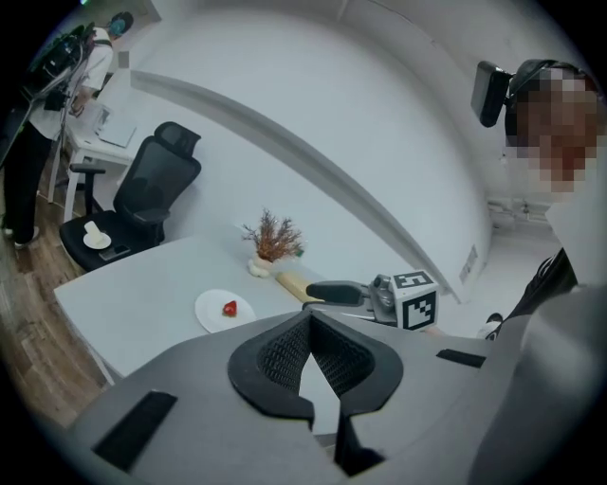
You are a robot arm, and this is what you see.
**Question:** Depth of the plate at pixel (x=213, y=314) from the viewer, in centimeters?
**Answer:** 27.3

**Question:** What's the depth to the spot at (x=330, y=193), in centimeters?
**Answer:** 103.9

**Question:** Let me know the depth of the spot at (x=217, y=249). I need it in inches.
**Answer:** 21.5

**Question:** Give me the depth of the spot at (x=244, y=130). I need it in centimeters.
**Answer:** 83.4

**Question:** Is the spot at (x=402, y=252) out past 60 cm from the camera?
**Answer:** yes

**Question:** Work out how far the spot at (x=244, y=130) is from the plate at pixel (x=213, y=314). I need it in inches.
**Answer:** 45.2

